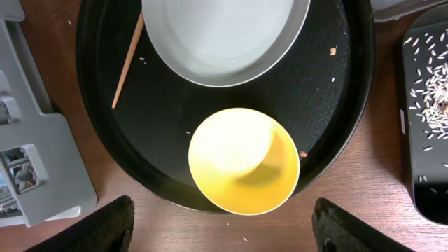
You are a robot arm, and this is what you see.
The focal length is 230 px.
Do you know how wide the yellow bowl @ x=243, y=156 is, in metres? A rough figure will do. About 0.13 m
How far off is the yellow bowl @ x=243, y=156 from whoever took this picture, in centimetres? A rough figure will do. About 29 cm
